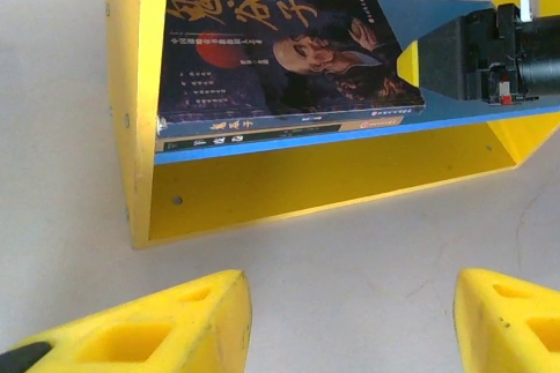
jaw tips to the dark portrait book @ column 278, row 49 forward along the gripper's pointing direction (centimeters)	27.9
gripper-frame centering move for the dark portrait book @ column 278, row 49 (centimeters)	left: 5.7, then down: 3.1
